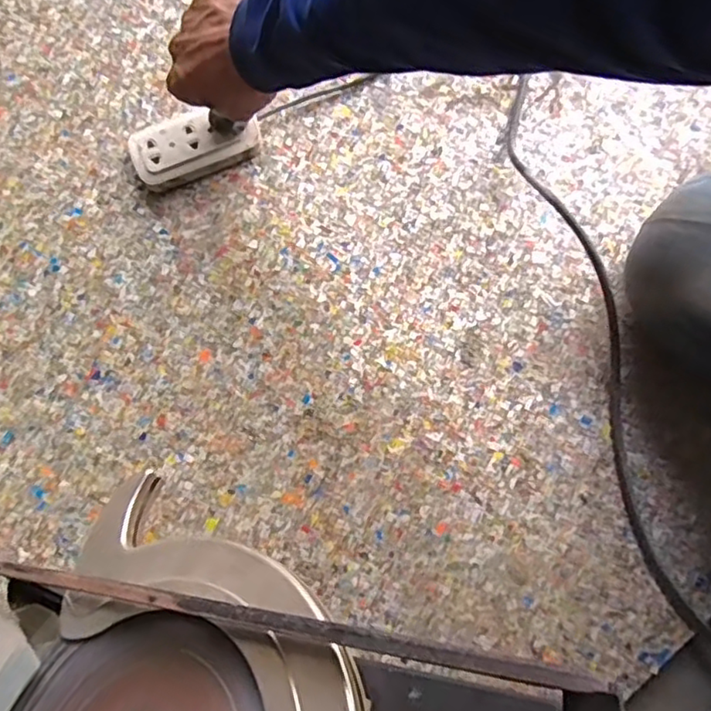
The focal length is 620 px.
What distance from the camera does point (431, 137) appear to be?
0.58m

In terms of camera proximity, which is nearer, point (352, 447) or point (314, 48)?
point (314, 48)

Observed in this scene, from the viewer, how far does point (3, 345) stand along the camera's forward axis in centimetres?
54.7

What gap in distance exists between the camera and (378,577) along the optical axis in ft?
1.69

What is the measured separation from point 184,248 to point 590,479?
0.41m

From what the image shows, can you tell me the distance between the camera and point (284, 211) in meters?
0.57

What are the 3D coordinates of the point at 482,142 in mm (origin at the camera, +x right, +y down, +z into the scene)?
(121, -203, 583)

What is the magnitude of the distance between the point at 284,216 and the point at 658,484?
1.321ft

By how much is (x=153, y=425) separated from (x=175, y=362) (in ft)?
0.19

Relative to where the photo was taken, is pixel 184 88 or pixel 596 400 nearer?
pixel 184 88

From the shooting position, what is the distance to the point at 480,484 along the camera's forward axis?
528mm

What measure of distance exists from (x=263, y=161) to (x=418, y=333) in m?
0.22

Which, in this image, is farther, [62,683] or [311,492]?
[311,492]

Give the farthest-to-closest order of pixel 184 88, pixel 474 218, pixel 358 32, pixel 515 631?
pixel 474 218, pixel 515 631, pixel 184 88, pixel 358 32

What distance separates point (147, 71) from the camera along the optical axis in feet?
1.96

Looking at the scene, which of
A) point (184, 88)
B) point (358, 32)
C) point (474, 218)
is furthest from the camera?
point (474, 218)

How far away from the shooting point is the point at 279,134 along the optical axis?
0.58m

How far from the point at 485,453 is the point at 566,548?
0.10 m

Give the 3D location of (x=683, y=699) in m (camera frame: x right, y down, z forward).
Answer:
(0.262, 0.275, 0.507)

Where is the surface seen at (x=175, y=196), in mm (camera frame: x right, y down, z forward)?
(-171, -150, 575)

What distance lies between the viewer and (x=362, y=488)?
528mm

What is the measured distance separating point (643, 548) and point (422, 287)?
0.934 feet

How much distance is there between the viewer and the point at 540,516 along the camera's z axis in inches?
20.57
